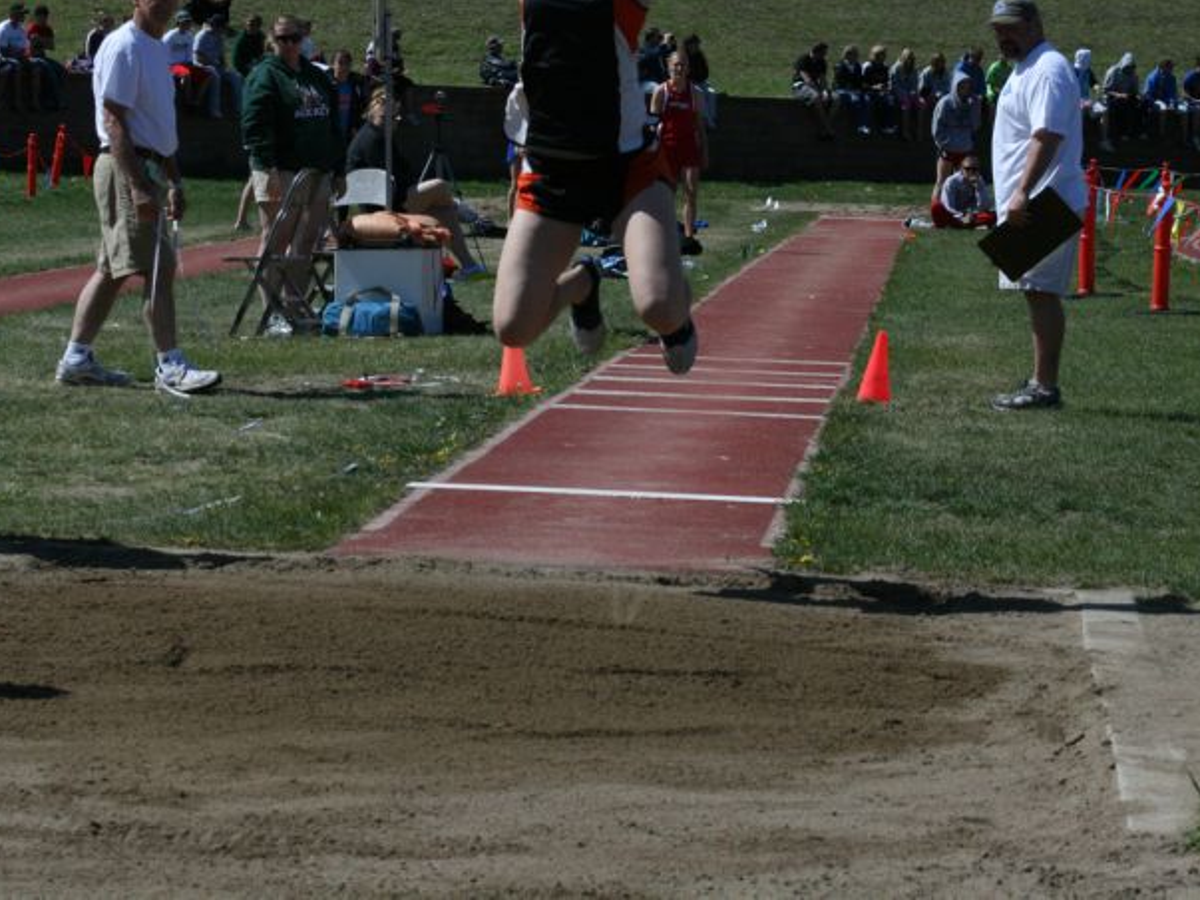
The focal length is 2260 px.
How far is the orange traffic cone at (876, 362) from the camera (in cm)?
1203.9
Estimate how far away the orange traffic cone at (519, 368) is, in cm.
1221.9
